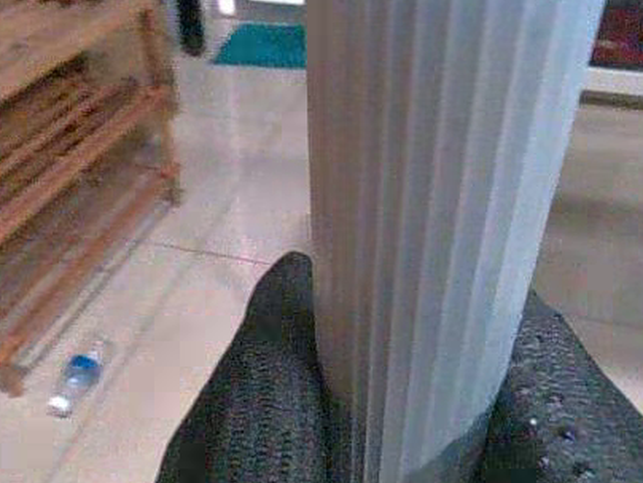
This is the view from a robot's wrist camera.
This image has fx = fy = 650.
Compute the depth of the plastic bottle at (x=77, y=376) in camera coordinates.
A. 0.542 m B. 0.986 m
B

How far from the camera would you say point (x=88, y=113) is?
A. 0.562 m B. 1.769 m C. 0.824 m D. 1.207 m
D

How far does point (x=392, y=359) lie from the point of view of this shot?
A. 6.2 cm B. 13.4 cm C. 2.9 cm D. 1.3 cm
A

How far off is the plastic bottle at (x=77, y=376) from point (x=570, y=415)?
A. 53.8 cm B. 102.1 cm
B

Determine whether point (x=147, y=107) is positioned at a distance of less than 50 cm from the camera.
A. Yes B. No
B

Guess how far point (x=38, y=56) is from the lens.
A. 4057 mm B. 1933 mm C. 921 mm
C

